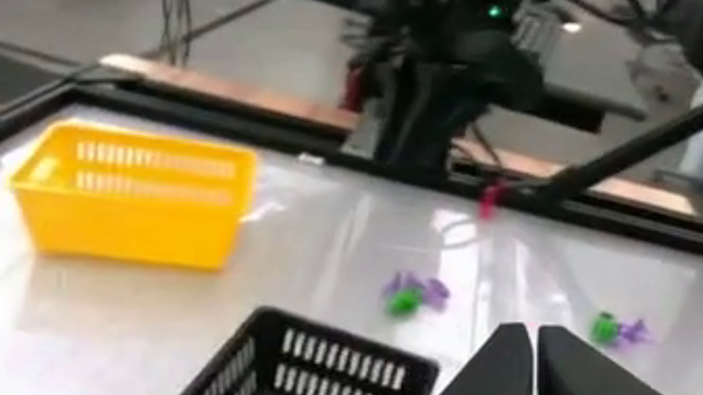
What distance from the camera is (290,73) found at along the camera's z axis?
130.99 inches

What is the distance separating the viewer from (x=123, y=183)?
0.59 m

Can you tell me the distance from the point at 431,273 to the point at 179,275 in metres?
0.20

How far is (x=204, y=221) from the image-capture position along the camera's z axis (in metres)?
0.50

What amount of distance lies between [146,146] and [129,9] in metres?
3.56

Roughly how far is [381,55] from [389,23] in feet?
0.14

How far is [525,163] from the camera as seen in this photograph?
30.63 inches

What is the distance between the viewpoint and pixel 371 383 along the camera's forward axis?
39.3cm

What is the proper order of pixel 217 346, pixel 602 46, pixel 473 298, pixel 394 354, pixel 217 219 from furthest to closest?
pixel 602 46, pixel 473 298, pixel 217 219, pixel 217 346, pixel 394 354

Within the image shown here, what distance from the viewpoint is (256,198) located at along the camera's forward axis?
24.98 inches

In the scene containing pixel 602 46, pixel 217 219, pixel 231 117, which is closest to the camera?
pixel 217 219

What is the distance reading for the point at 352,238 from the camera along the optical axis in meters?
0.60

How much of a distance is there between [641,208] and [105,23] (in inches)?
131.95

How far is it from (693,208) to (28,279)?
67.9cm

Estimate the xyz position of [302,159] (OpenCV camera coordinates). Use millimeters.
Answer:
(-48, -39, 727)

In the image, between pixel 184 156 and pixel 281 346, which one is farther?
pixel 184 156

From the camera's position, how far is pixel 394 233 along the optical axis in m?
0.62

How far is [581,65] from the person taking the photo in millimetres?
1116

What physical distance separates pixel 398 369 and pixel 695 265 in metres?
0.43

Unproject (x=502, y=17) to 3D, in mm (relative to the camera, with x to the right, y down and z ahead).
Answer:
(110, -131, 487)

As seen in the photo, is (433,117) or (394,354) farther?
(433,117)

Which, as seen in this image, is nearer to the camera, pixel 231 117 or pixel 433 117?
pixel 433 117

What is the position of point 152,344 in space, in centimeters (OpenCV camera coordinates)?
(-12.2, 9.3, 44.5)
